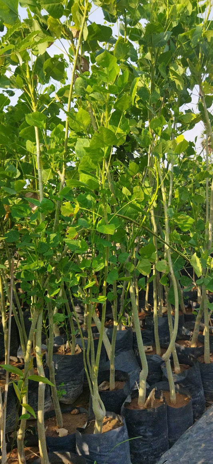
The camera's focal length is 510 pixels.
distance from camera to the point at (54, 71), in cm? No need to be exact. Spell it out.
Three hundred twenty-five centimetres
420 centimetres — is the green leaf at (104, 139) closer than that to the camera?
Yep
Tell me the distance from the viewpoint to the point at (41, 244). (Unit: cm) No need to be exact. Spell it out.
Three hundred one centimetres
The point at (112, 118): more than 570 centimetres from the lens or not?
Nope
